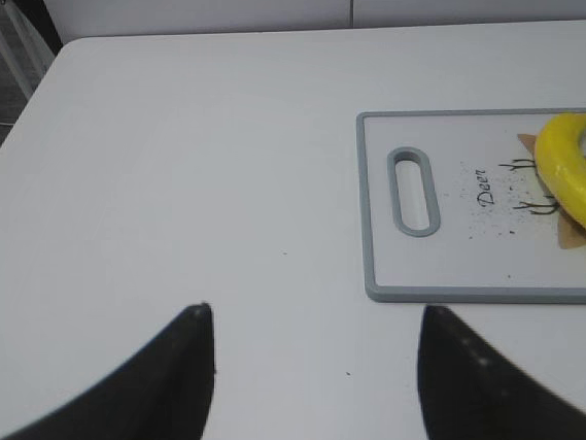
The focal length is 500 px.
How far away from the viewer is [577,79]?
564 millimetres

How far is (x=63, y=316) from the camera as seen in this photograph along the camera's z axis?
0.41 metres

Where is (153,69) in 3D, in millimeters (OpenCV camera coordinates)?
(-172, -187, 631)

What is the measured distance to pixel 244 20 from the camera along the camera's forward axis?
668 millimetres

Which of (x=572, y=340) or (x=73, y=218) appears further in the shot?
(x=73, y=218)

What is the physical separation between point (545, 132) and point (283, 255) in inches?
10.61

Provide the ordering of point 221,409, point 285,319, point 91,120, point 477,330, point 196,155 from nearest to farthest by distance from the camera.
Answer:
point 477,330 < point 221,409 < point 285,319 < point 196,155 < point 91,120

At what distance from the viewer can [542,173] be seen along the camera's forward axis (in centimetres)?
45.0

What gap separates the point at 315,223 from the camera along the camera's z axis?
0.46 meters

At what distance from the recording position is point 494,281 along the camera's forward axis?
400mm

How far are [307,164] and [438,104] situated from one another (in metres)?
0.17

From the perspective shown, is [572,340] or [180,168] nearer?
[572,340]

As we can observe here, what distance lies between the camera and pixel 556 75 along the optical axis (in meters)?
0.57

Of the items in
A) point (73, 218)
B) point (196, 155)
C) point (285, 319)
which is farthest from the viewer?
point (196, 155)

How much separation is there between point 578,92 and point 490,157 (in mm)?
157

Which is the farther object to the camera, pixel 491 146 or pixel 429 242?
pixel 491 146

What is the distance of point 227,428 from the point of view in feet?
1.13

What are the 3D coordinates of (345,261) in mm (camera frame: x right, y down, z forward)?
(44, 35, 426)

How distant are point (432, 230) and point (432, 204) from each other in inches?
1.19

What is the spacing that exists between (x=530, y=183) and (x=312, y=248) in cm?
21.3

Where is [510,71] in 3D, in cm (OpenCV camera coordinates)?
(25.3, -17.3, 58.2)

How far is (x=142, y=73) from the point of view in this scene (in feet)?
2.06

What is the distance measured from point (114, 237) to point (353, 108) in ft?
0.93
